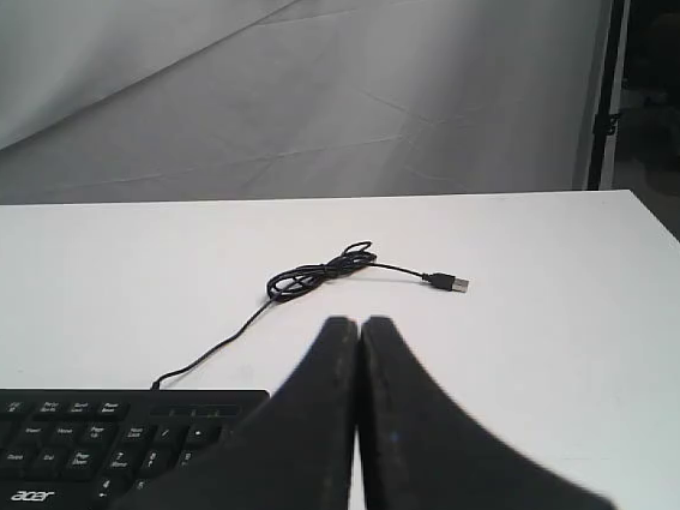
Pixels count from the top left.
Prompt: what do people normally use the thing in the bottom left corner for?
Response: it's a keyboard, used for typing and entering numbers into a computer.

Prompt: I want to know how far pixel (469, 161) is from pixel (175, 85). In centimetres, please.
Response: 56.4 centimeters

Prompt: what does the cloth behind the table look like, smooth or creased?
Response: the grey cloth has creases and folds running across it.

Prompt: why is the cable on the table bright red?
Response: it isn't red, it's black

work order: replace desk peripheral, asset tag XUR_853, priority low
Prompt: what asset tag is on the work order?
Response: the asset tag is XUR_853.

